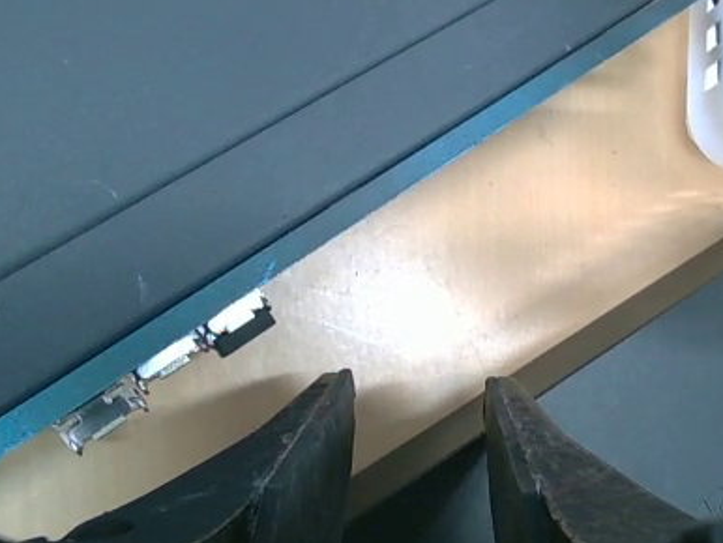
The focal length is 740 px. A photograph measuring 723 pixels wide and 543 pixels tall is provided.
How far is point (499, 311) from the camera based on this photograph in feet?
0.577

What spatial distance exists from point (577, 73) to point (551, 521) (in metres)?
0.095

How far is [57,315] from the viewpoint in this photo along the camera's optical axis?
0.108m

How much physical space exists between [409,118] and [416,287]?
5.3 cm

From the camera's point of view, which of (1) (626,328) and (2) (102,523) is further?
(1) (626,328)

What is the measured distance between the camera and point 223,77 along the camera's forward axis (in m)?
0.118

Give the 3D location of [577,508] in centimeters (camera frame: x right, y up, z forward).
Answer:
(2.4, -2.6, 7.7)

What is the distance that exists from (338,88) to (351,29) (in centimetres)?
1.1

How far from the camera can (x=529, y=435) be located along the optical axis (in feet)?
0.341

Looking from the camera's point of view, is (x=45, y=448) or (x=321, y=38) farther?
(x=45, y=448)

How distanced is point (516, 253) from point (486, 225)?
0.034 feet

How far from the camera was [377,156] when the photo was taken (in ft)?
0.409

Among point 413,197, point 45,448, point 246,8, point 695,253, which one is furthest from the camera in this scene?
point 695,253

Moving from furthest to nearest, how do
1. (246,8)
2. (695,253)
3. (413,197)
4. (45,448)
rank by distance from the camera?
(695,253)
(413,197)
(45,448)
(246,8)

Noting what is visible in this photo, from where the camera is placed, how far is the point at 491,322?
0.175 meters

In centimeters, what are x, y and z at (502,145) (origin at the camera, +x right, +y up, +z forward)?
(3.5, 3.1, 18.0)

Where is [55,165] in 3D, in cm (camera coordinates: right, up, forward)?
(-4.3, 1.5, 11.0)

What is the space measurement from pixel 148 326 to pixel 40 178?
0.083ft

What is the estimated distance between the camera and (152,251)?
11.3 centimetres

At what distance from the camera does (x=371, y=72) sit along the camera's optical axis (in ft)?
0.411

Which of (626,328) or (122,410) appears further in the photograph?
(626,328)

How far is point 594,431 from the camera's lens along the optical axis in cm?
15.4
